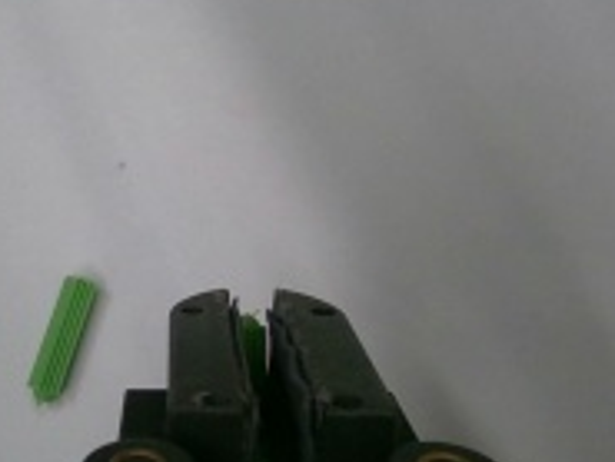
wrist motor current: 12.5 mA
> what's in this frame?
A dark two-finger gripper holds something green between its jaws, with a ridged green stick lying to the left on a plain pale surface.
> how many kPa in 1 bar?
100 kPa
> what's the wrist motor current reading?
12.5 mA
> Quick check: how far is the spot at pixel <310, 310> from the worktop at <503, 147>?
About 7.4 centimetres
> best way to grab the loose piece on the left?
Grip across its narrow width, gently.
